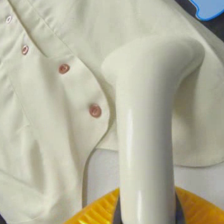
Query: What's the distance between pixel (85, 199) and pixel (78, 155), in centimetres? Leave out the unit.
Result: 5.9
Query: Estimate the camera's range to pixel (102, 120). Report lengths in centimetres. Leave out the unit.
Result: 21.8
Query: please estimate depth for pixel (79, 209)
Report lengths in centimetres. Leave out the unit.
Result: 21.2
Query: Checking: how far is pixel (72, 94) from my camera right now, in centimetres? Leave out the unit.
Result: 23.4
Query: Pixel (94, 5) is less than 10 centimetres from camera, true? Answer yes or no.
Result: no
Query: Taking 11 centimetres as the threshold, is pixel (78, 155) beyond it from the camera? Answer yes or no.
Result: yes
